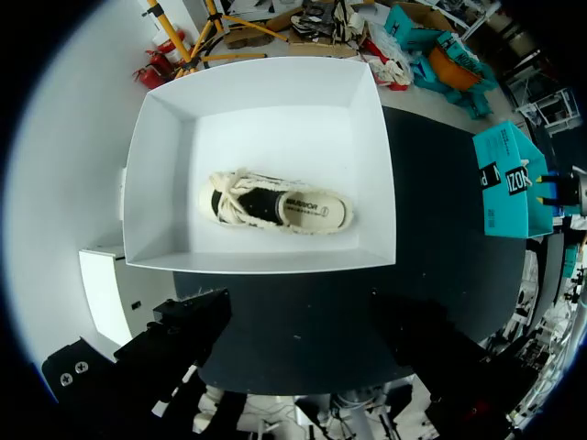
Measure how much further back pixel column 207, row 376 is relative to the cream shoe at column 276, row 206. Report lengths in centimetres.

around 8.2 cm

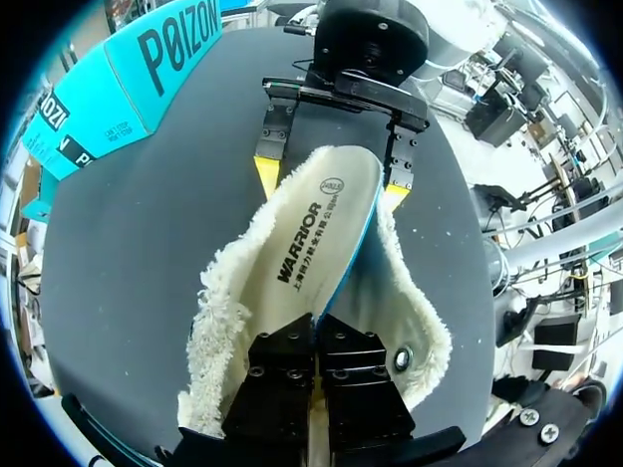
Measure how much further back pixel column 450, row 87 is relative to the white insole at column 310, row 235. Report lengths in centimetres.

around 101.8 cm

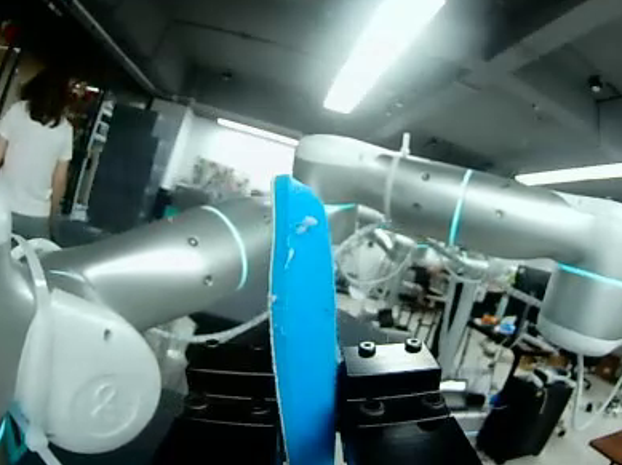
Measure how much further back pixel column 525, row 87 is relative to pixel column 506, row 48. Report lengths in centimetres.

around 47.2 cm

